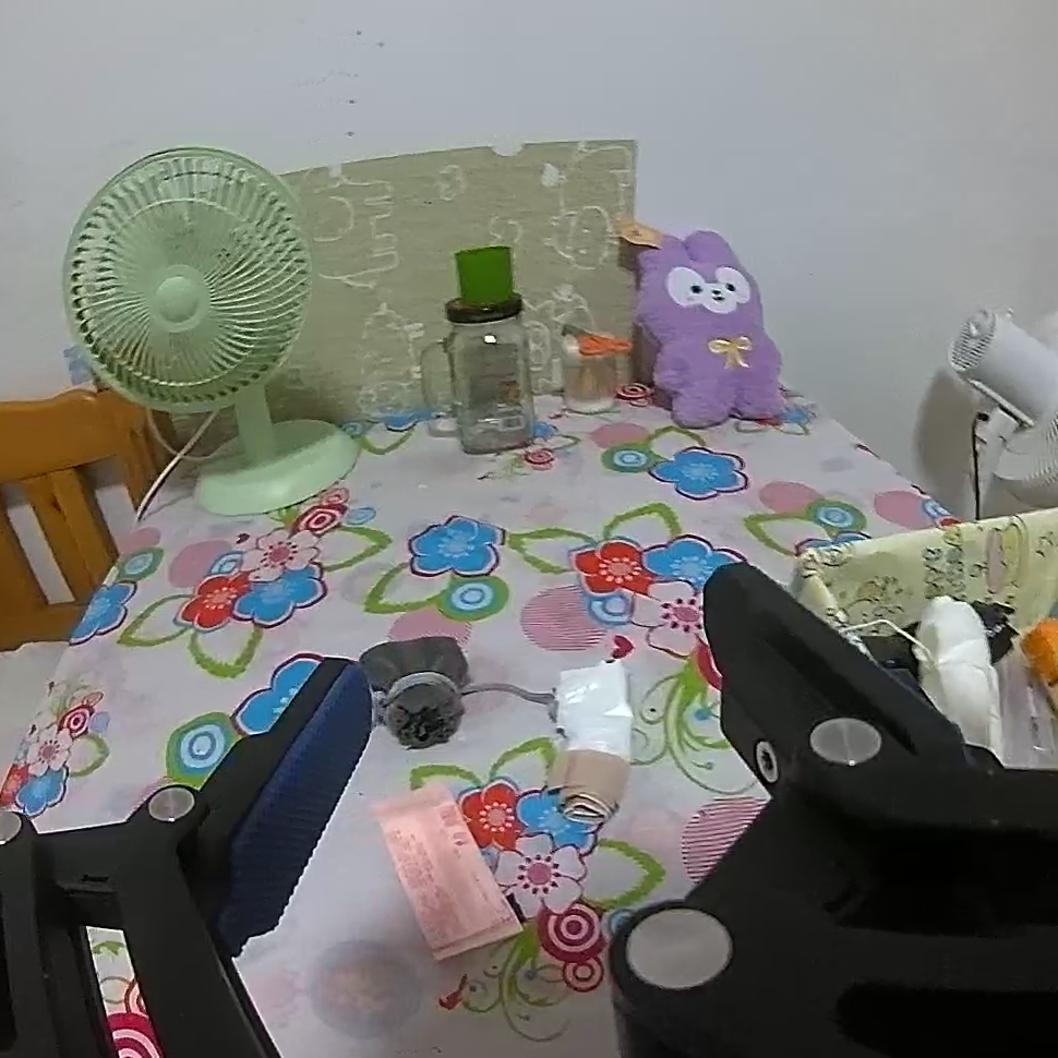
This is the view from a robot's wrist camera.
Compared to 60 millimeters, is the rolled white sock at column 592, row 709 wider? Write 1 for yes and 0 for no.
0
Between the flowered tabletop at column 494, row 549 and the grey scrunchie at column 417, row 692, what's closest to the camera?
The grey scrunchie sits closer.
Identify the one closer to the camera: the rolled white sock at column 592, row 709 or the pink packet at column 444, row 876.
Pretty sure it's the pink packet.
